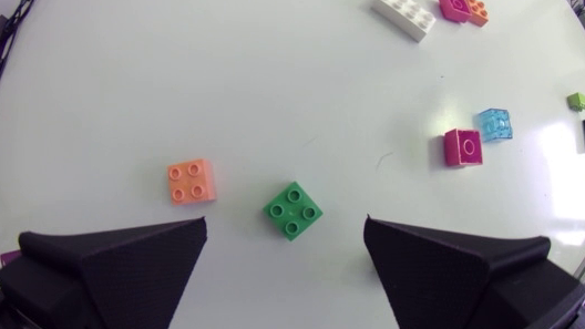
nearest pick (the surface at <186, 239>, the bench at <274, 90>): The surface at <186, 239>.
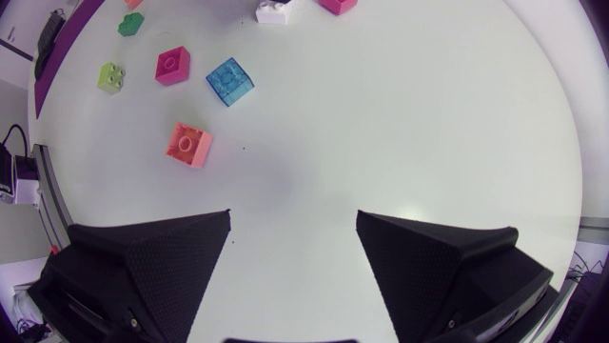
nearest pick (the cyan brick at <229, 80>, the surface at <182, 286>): The surface at <182, 286>.
